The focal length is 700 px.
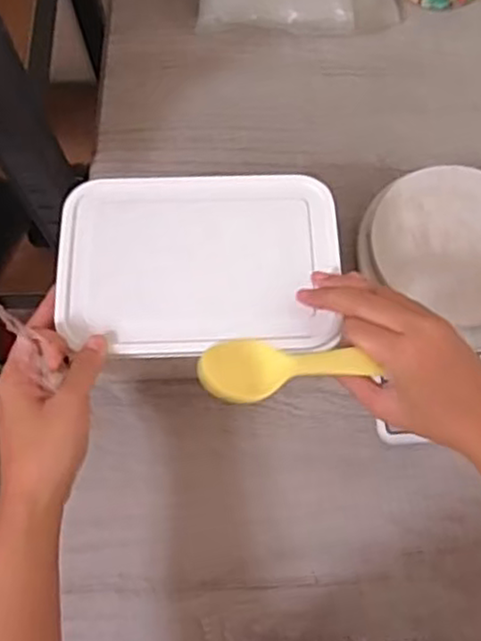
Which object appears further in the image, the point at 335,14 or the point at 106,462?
the point at 335,14

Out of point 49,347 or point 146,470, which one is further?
point 146,470

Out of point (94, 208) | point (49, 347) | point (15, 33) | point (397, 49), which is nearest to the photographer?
point (49, 347)

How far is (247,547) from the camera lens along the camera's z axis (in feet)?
1.625

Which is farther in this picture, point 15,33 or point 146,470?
point 15,33

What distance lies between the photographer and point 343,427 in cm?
52.6

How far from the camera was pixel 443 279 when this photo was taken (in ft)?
1.700

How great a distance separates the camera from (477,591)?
0.488 meters

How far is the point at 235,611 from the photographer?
0.481 meters

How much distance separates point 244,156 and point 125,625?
0.377 m

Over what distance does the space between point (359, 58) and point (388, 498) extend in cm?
39.4

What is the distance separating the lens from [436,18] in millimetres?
654

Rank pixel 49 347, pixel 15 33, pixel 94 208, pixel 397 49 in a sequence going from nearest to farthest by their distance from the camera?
pixel 49 347 → pixel 94 208 → pixel 15 33 → pixel 397 49

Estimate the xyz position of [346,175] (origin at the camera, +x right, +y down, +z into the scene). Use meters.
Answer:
(0.093, -0.127, 0.599)

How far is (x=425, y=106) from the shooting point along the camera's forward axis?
0.623m

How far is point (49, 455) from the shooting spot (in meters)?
0.395

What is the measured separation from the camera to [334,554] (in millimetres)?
495

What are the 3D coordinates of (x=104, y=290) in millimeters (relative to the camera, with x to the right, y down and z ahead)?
(-90, -21, 468)

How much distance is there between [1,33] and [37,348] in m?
0.209

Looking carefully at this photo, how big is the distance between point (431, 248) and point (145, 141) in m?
0.267

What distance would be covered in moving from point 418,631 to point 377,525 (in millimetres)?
71

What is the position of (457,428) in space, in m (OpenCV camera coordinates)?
(0.123, 0.061, 0.397)

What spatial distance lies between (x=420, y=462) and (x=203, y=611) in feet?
0.604
